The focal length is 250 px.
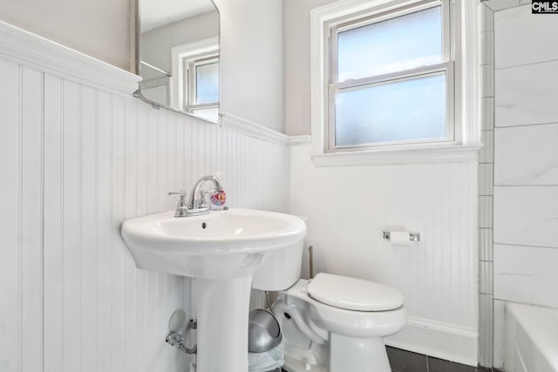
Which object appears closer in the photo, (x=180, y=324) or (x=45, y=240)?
(x=45, y=240)

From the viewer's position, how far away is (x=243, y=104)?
1.37 m

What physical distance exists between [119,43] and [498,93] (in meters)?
1.64

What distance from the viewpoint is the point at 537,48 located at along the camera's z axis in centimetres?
119

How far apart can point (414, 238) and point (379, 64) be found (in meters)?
1.09

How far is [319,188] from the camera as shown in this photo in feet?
5.41

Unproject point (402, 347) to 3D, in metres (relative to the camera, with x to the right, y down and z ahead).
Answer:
(0.69, 0.90, 1.41)

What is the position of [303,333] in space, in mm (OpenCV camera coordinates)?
(122, 721, 1231)

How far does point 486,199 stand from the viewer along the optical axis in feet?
4.15

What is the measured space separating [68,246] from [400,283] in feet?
4.94

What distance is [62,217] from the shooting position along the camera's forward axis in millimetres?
613

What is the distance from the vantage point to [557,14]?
116cm

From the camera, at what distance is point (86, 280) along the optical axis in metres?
0.66

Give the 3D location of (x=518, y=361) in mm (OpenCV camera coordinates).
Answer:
(1055, 777, 1109)

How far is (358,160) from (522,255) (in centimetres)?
90

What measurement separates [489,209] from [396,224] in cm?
44

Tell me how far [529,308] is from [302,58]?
1859 mm

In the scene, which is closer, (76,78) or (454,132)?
(76,78)

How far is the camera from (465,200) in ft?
4.25

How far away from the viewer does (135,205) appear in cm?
77

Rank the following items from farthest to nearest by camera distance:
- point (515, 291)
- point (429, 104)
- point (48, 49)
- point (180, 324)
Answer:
point (429, 104), point (515, 291), point (180, 324), point (48, 49)

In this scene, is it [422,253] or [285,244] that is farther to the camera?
[422,253]

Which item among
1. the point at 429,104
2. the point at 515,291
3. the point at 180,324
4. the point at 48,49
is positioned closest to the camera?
the point at 48,49
